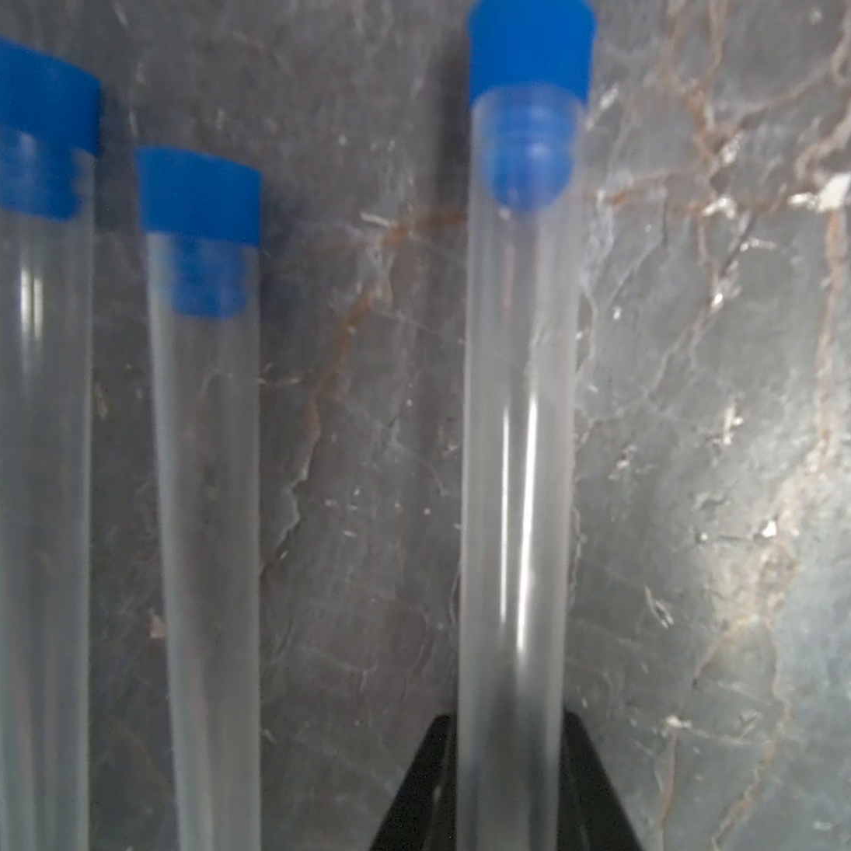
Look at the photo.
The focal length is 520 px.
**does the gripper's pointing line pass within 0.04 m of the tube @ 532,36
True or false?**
false

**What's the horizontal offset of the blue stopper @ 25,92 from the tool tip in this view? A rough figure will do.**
Estimate: 0.07 m to the left.

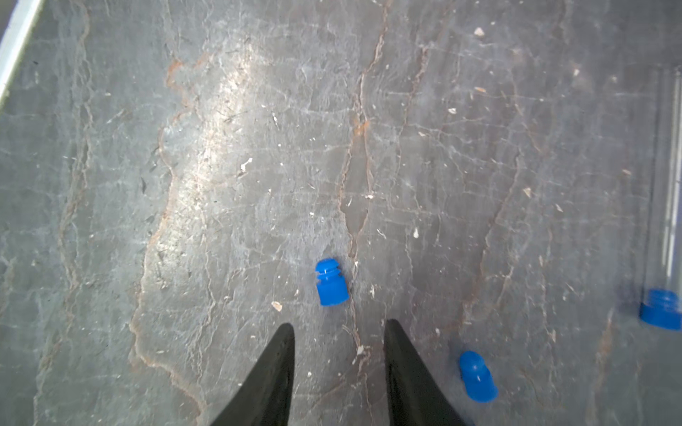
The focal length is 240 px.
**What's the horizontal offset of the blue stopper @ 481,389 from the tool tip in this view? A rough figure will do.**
Estimate: 0.08 m to the right.

